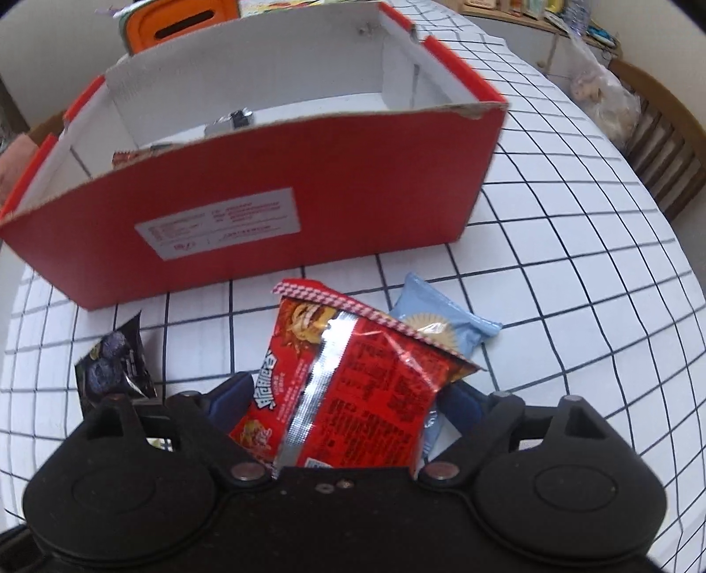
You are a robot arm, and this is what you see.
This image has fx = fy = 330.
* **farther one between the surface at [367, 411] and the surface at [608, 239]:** the surface at [608, 239]
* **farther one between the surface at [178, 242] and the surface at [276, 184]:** the surface at [178, 242]
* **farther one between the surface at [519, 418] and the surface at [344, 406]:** the surface at [344, 406]
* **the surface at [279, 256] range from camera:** 18.9 cm
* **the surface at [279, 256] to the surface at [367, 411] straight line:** 10.4 cm
